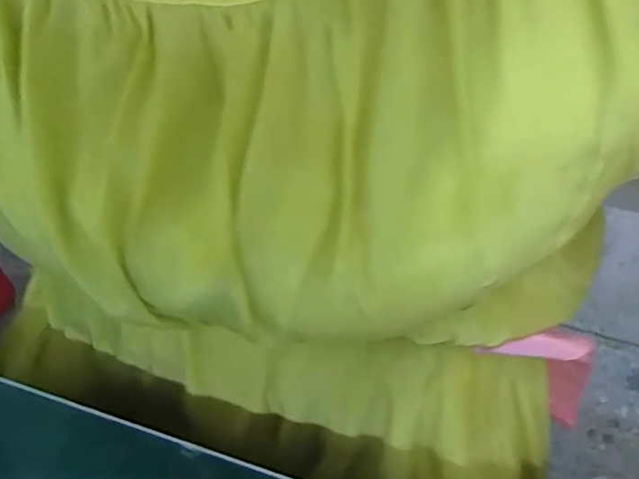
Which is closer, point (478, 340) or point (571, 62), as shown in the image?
point (571, 62)

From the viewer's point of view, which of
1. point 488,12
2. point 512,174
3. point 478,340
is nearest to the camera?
point 488,12

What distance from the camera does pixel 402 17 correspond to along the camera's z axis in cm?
13.2

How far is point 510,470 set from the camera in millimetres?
324

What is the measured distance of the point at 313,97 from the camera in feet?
0.468

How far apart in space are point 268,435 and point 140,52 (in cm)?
21.5

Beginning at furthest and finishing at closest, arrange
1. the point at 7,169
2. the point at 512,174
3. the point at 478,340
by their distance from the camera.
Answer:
the point at 478,340
the point at 7,169
the point at 512,174

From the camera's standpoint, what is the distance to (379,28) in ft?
0.437

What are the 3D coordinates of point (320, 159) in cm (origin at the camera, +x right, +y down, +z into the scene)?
(0.0, -2.1, 14.7)

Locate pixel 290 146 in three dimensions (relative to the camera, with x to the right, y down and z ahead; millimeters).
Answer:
(-7, -24, 147)

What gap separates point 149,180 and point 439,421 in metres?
0.215

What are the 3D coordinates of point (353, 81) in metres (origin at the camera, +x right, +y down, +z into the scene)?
(0.008, -0.038, 0.139)

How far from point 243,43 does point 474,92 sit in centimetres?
5.8

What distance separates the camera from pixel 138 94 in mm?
154

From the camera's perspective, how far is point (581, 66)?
0.437 ft

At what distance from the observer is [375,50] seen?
135 millimetres

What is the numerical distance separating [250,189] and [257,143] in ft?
0.040

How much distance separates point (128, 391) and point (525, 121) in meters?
0.274

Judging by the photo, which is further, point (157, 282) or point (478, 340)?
point (478, 340)

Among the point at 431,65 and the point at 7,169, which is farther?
the point at 7,169

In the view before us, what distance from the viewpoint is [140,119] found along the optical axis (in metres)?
0.155

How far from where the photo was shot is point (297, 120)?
0.475 ft

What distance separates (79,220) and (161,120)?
0.042 meters
